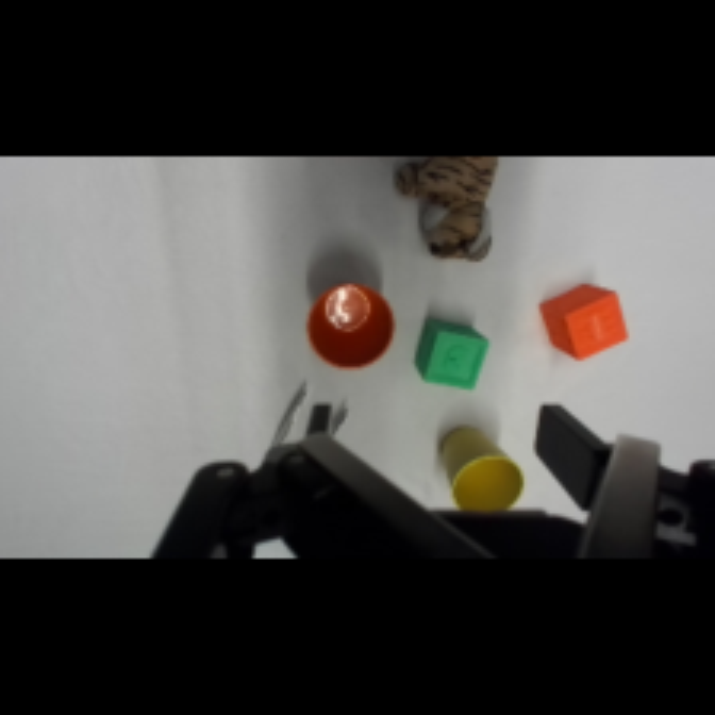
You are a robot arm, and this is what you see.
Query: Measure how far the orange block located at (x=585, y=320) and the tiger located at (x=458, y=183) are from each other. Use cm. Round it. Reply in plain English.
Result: The segment joining the orange block located at (x=585, y=320) and the tiger located at (x=458, y=183) has a length of 19 cm.
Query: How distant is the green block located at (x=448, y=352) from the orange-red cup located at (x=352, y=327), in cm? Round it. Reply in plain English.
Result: Going straight from the orange-red cup located at (x=352, y=327) to the green block located at (x=448, y=352) covers 11 cm.
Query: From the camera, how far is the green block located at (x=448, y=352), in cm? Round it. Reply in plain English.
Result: The depth of the green block located at (x=448, y=352) is 40 cm.
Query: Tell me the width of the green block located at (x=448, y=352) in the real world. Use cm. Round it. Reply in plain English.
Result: The estimated width of the green block located at (x=448, y=352) is 7 cm.
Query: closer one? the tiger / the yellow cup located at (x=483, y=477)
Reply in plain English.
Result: From the camera's viewpoint, the closer of the tiger and the yellow cup located at (x=483, y=477) is the tiger.
